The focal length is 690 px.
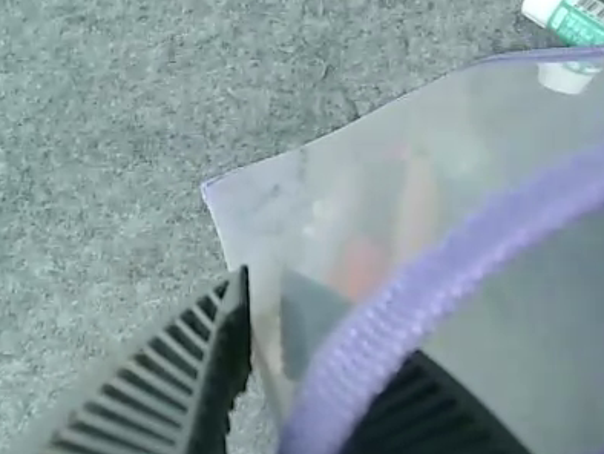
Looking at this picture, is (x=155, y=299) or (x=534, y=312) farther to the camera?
(x=155, y=299)

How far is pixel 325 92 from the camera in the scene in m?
0.299

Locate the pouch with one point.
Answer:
(512,255)

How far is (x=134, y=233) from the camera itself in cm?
30.9

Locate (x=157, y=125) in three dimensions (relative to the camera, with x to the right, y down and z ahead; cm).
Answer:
(-6.7, -4.7, 31.6)

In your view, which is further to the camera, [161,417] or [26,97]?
[26,97]

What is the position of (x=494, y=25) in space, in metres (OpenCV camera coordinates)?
(0.081, -0.085, 0.286)

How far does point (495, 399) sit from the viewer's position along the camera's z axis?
23.8 centimetres

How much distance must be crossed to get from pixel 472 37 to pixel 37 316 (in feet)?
0.738

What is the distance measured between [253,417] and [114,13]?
0.662ft

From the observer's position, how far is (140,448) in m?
0.089

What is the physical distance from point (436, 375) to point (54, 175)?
0.868 ft

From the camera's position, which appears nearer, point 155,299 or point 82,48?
point 155,299

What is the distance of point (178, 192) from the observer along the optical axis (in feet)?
1.007

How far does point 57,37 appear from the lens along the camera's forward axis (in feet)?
1.114

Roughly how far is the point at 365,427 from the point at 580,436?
0.163 metres

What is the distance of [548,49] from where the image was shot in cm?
26.8

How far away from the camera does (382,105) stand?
11.47 inches
